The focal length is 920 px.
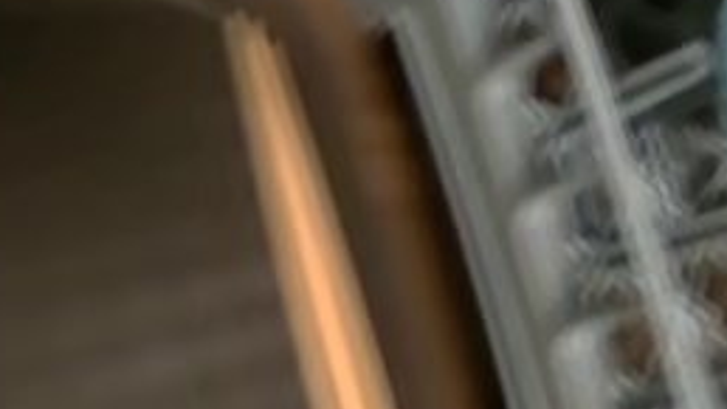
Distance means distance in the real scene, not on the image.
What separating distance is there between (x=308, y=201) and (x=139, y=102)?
2.27 inches

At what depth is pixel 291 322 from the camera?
0.292 metres

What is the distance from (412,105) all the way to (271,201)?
0.206 ft

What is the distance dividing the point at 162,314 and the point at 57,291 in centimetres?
2.8

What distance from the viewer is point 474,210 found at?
289 mm

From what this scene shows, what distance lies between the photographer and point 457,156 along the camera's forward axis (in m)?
0.291

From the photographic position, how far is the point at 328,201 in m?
0.305

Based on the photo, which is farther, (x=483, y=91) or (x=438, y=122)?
(x=438, y=122)

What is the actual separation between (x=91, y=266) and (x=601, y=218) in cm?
14.4

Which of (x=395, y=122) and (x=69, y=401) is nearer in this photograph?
(x=69, y=401)

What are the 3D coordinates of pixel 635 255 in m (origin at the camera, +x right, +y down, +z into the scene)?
(0.071, 0.013, 0.233)

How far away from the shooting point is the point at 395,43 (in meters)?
0.329

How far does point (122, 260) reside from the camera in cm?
27.8

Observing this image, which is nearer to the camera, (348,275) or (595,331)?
(595,331)

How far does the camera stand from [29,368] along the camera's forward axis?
0.262 metres

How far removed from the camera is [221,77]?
0.304 m

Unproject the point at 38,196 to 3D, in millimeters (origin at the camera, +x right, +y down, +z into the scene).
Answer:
(-87, -2, 274)

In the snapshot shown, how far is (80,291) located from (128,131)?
49mm

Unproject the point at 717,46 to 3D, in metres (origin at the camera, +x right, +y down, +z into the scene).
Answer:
(0.107, -0.048, 0.265)

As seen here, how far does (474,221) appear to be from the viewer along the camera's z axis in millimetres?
289

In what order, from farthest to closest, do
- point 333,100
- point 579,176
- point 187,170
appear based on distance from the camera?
point 333,100
point 187,170
point 579,176

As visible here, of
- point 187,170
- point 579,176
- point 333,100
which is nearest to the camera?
point 579,176

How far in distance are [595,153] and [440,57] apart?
6.6cm
